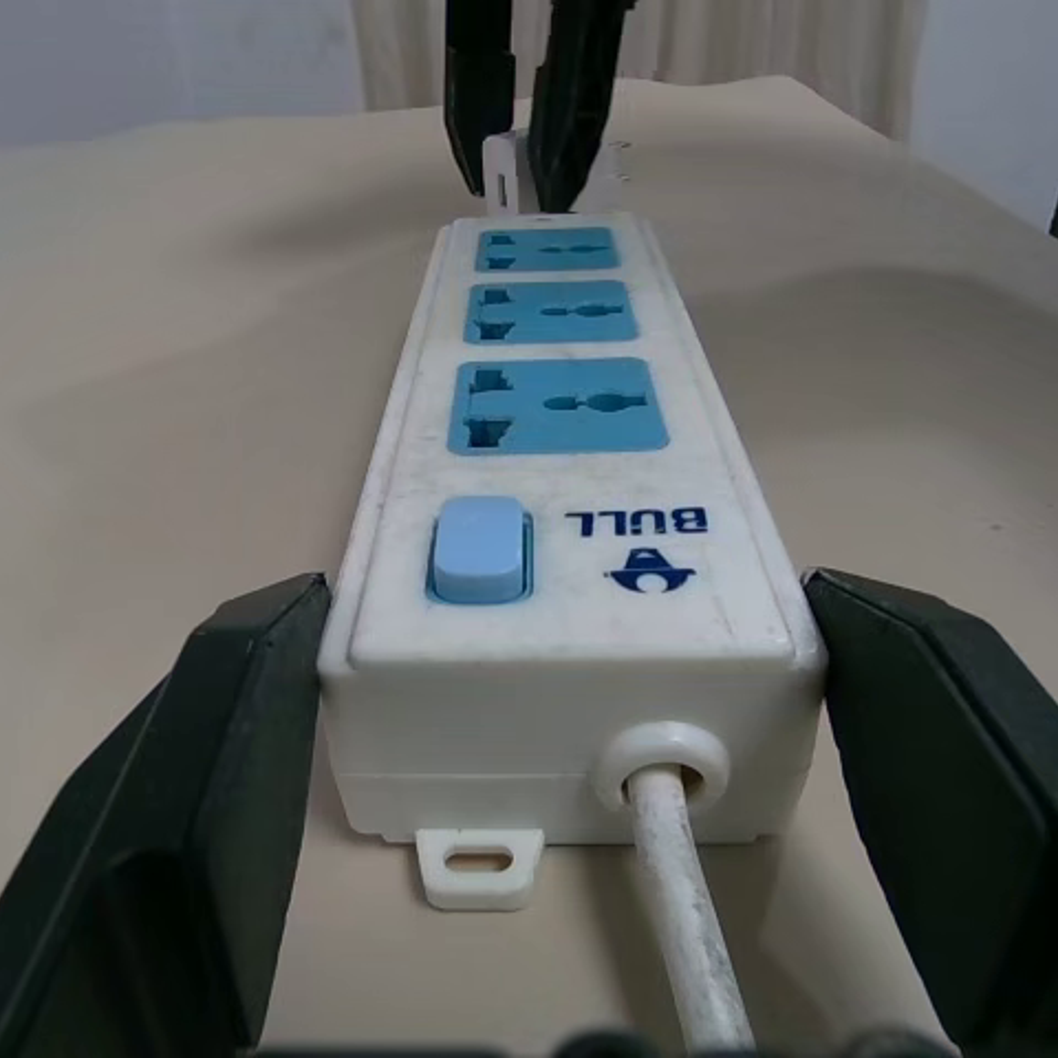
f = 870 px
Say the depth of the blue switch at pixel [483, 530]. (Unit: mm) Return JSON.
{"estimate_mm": 104}

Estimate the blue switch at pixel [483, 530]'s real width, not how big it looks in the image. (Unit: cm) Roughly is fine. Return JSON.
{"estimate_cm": 1}

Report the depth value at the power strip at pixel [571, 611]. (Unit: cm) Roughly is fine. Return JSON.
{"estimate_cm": 10}

